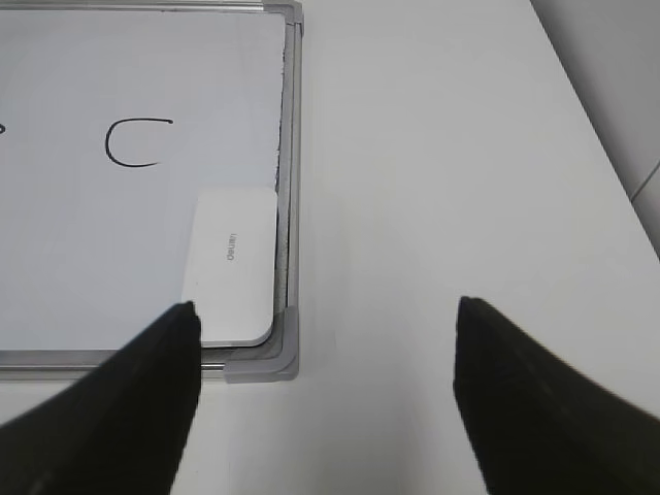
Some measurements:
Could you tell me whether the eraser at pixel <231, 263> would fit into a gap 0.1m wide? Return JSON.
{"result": true}
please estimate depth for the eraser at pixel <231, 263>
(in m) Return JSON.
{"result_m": 0.361}
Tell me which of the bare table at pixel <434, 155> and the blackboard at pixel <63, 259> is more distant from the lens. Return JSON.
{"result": "bare table"}
